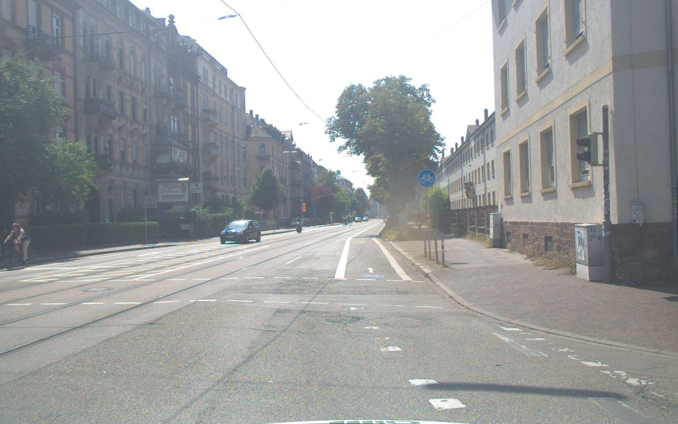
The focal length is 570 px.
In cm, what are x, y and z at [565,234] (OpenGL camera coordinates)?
(551, -62, -1419)

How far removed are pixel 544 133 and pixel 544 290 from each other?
21.3 feet

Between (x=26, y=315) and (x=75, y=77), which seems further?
(x=75, y=77)

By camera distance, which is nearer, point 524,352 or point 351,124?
point 524,352

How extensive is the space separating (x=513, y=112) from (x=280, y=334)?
570 inches

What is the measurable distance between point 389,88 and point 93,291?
36.2 m

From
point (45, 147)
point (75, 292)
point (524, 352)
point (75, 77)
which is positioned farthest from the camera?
point (75, 77)

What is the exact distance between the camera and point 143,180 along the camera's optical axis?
5049 cm

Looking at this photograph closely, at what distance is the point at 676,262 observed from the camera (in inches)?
411

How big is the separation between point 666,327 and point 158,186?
42.7m

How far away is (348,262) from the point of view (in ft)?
62.6

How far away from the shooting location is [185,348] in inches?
271

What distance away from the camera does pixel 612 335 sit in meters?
7.53

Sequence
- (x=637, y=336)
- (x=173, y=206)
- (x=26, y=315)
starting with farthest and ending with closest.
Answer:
(x=173, y=206), (x=26, y=315), (x=637, y=336)

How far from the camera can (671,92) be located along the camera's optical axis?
10426mm

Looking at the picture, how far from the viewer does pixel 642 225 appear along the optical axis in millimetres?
10699

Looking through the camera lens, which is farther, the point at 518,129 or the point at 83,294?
the point at 518,129

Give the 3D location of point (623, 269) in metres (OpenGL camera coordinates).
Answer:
(5.26, -1.09, -10.75)

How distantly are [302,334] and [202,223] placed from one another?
135ft

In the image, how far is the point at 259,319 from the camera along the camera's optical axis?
28.6 ft

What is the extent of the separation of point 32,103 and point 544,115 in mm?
23498

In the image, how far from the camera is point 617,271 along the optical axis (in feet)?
36.0

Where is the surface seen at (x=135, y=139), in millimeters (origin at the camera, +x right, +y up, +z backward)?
(-17968, 5646, -48946)
